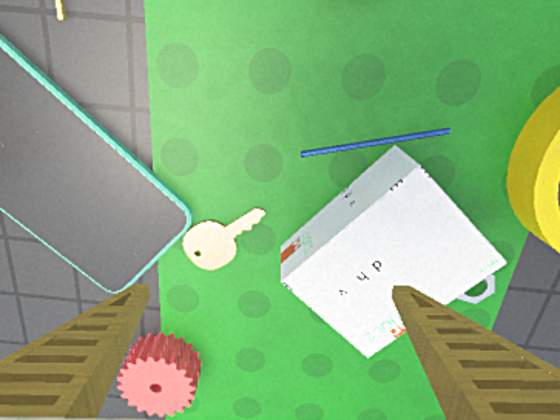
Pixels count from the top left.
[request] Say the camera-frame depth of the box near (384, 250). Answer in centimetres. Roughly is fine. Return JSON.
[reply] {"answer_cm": 18}
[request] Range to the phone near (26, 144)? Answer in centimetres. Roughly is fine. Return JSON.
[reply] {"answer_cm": 20}
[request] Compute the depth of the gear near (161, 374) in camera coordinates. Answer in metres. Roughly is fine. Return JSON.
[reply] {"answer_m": 0.23}
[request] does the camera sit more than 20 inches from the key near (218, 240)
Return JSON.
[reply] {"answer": false}
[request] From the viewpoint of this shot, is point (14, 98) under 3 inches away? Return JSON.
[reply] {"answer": false}
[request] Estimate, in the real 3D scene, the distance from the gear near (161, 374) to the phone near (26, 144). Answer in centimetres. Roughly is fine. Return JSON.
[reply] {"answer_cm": 15}
